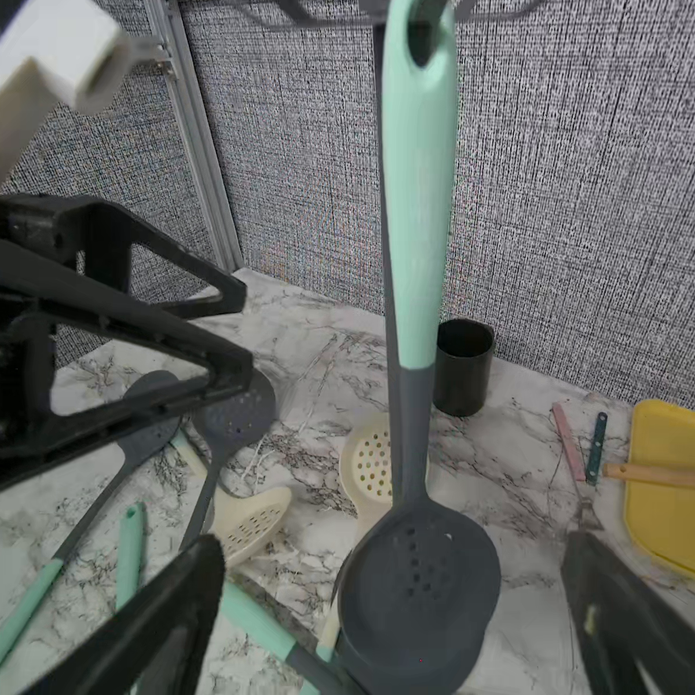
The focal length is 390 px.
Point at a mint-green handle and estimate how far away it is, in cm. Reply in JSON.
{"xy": [419, 262], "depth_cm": 13.4}
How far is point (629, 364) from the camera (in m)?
0.547
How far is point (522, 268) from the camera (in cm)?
57.1
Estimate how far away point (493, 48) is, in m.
0.460
